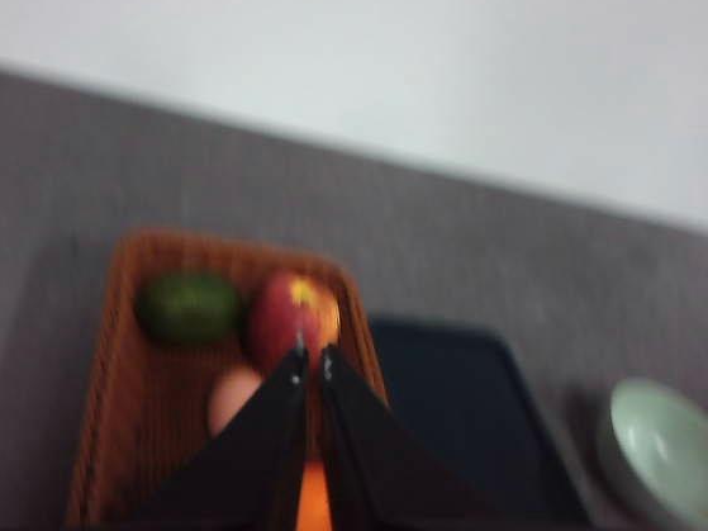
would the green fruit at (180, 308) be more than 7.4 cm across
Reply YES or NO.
NO.
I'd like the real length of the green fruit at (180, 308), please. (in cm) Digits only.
7.8
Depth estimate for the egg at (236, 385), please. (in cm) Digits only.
39.6
